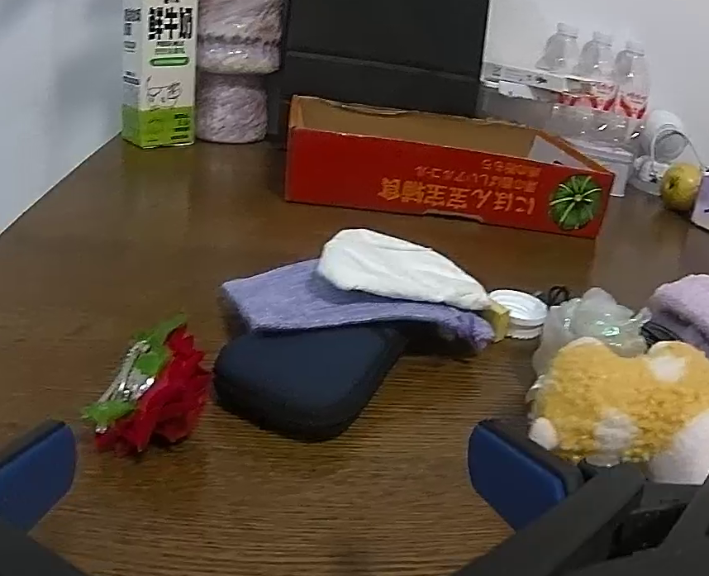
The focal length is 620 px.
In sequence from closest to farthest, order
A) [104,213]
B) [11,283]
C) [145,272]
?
1. [11,283]
2. [145,272]
3. [104,213]

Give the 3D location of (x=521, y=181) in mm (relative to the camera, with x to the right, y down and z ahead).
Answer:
(162, -101, 574)

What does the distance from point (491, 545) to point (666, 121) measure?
0.84 metres

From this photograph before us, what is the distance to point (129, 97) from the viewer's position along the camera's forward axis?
0.70 metres

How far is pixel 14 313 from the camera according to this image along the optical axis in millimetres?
325

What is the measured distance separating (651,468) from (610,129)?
0.75 meters

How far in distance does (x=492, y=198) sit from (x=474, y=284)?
237 mm

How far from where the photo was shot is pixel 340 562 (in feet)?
0.69

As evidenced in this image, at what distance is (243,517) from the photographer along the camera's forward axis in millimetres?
222

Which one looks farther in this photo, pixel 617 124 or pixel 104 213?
pixel 617 124

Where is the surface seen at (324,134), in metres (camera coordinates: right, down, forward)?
(-0.026, -0.138, 0.543)

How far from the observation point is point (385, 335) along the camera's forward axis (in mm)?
313

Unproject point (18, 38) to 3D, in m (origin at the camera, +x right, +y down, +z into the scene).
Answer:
(-0.497, -0.379, 0.774)

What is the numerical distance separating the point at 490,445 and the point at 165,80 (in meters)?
0.67

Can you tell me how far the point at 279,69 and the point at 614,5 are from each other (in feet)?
1.77

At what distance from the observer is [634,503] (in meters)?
0.09

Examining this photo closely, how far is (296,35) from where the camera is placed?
28.45 inches

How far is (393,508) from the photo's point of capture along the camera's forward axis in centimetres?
24.0

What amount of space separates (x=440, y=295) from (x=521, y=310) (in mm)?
83

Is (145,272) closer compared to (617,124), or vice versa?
(145,272)

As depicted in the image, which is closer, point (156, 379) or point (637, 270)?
point (156, 379)

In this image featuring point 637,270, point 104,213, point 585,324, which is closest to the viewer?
point 585,324

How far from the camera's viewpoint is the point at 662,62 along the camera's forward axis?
877mm
